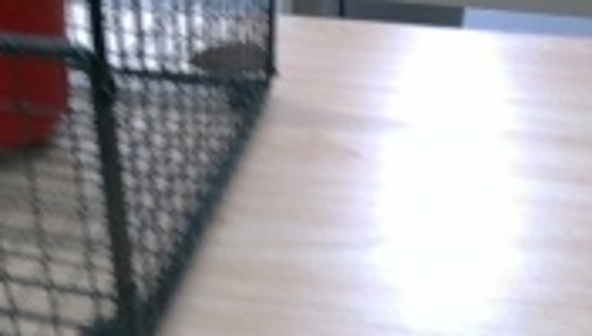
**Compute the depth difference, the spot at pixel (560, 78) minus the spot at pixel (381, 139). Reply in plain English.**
About 7.0 cm.

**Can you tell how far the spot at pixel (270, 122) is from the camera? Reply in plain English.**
Somewhere near 35.9 cm.

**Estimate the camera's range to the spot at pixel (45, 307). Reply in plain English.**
Around 23.5 cm.

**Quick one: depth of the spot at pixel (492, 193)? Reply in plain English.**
30.5 cm.

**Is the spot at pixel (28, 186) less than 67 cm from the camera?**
Yes

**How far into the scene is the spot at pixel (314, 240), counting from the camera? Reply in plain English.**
It's 27.4 cm away.

